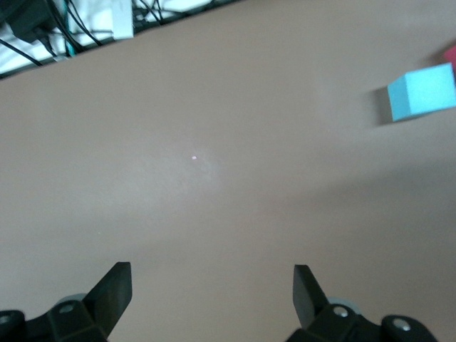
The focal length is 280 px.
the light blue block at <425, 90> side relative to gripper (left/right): right
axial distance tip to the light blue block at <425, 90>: 23.9 cm
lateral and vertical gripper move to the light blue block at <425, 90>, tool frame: 28.6 cm to the right, 16.0 cm up
